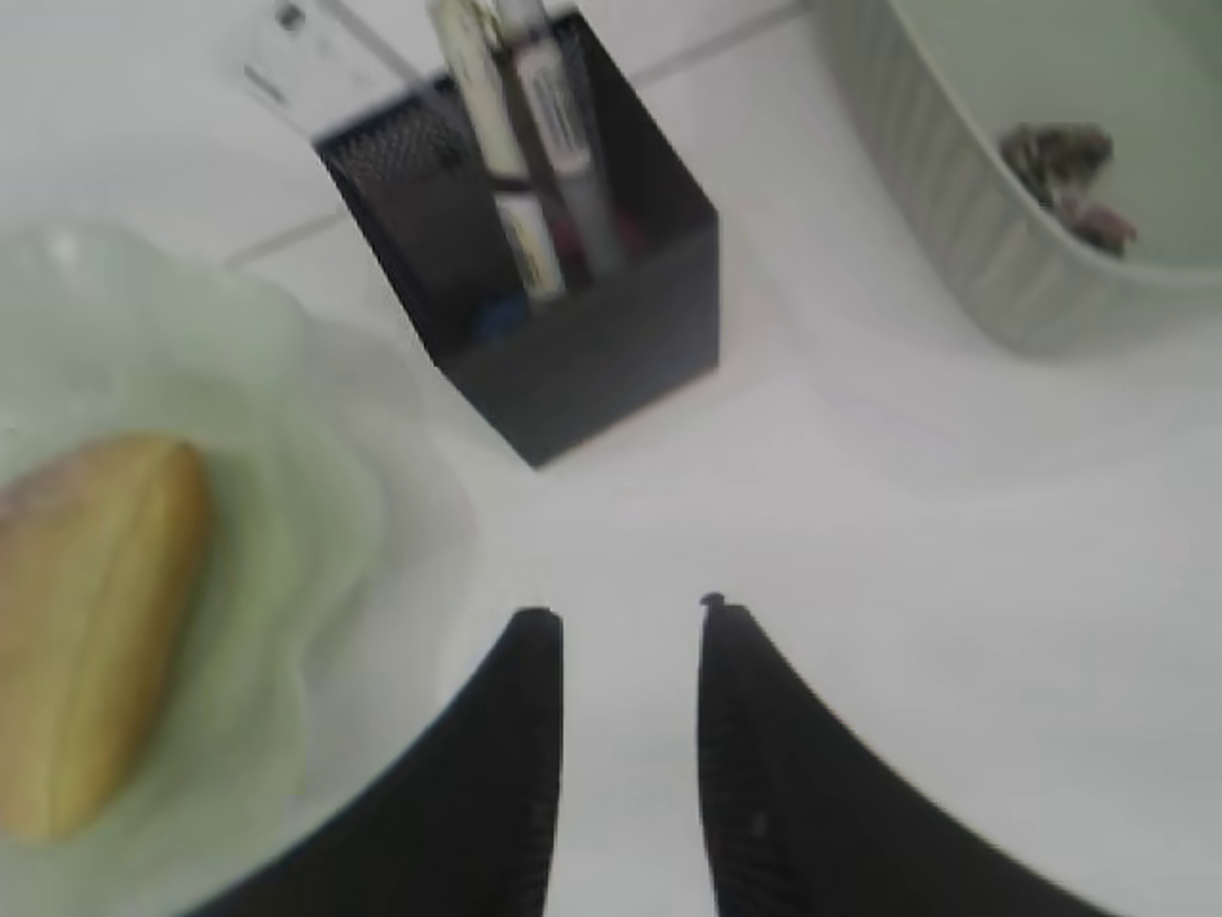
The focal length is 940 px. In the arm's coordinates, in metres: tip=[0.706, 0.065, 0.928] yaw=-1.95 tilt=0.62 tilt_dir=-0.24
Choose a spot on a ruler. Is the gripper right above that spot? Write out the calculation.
Ruler: pixel (316, 65)
Where the gripper would land: (675, 667)
Error right in the image: about -0.074 m
Error up in the image: about 0.127 m
Image right, in the arm's axes = (cos(yaw), sin(yaw)) = (cos(-1.95), sin(-1.95)) = (-0.370, -0.929)
Image up, in the arm's axes = (-sin(yaw), cos(yaw)) = (0.929, -0.370)
Move = error right * image right + error up * image up = -0.074 * (-0.370, -0.929) + 0.127 * (0.929, -0.370) = (0.145, 0.022) m
Goal = tip + move = (0.706, 0.065) + (0.145, 0.022) = (0.851, 0.087) m
Distance to move = sqrt(0.145^2 + 0.022^2) = 0.147 m
Lined up (within 0.02 m)? 0.147 >= 0.02, so no
